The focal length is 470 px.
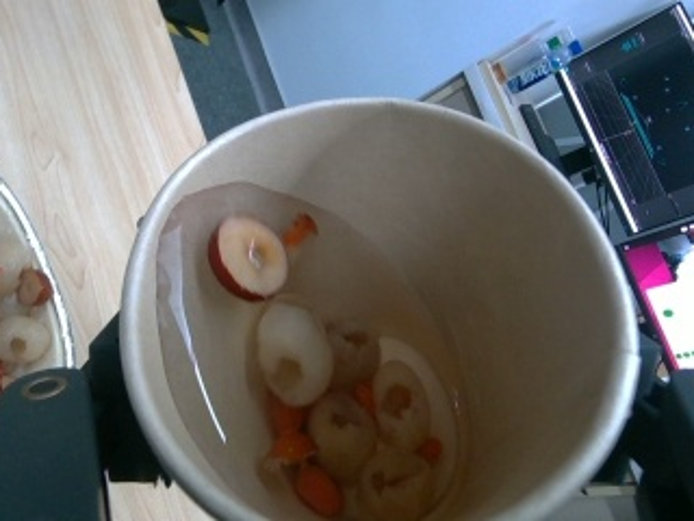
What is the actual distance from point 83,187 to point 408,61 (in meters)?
1.27

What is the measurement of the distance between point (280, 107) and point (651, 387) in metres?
1.75

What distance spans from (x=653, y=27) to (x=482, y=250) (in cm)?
179.7

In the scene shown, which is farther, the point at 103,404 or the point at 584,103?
the point at 584,103

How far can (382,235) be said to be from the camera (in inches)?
4.62

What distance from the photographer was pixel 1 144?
327 mm

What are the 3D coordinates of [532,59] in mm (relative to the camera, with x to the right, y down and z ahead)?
(529, -576, 1393)

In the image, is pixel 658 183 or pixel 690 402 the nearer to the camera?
pixel 690 402

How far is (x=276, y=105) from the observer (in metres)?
1.70

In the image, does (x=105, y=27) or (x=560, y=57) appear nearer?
(x=105, y=27)

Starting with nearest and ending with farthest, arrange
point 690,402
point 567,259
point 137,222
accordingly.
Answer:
1. point 690,402
2. point 567,259
3. point 137,222

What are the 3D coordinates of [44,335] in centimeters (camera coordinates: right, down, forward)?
(-13.1, 3.2, 19.2)

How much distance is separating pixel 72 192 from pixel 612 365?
0.40 m

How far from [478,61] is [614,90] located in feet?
1.73

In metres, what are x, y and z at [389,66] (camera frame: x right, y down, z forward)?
(0.129, -0.606, 1.483)

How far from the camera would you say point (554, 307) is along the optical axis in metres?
0.09

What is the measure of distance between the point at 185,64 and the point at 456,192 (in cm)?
157.4

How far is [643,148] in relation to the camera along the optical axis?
61.23 inches

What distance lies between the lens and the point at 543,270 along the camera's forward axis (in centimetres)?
9.0

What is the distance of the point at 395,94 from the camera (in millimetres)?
1487

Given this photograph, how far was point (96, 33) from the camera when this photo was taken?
0.44 meters

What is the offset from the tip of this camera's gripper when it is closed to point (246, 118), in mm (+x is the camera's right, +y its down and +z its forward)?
(-351, -501, 1495)

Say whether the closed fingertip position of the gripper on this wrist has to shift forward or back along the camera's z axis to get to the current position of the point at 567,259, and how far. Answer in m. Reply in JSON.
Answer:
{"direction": "back", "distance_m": 0.028}

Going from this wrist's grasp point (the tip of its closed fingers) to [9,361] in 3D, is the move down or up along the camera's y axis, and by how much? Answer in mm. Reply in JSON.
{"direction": "down", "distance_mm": 34}

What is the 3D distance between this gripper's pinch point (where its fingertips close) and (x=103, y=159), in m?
0.37

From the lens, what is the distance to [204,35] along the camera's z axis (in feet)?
5.17

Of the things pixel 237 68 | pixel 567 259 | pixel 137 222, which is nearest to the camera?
pixel 567 259
